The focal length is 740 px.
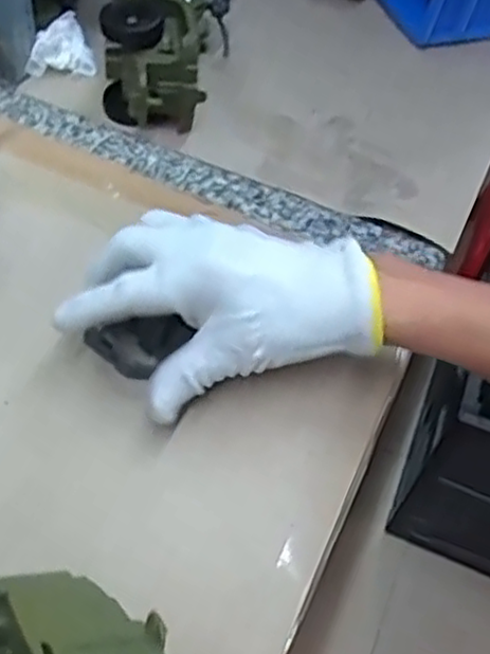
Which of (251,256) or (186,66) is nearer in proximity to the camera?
(251,256)

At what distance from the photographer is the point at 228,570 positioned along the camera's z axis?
0.36m

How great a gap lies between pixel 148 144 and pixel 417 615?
0.86m

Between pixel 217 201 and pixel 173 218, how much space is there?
0.12 m

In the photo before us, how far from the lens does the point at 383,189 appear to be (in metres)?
0.54

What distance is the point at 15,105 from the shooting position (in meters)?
0.55

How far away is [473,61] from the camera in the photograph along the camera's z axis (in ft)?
2.39

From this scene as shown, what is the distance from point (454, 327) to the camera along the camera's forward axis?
1.227 feet

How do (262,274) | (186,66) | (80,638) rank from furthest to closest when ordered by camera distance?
(186,66), (262,274), (80,638)

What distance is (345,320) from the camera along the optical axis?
0.37 metres

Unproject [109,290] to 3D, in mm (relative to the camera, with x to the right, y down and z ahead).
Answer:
(-68, -18, 369)

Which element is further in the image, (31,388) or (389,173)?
(389,173)

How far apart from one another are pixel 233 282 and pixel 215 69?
31.2 cm

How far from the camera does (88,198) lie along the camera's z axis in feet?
1.60

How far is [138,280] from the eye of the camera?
36.6 centimetres

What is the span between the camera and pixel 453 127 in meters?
0.84

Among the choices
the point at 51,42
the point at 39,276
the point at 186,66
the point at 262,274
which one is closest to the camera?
the point at 262,274

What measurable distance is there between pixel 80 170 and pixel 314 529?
0.29 metres

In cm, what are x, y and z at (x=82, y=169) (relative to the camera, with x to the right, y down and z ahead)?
(-11.3, -10.9, 50.9)

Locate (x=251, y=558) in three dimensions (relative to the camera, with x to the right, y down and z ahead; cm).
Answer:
(0.3, 11.2, 36.0)

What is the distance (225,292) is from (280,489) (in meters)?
0.10

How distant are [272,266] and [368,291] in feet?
0.16

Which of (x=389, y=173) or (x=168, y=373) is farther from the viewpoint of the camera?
(x=389, y=173)
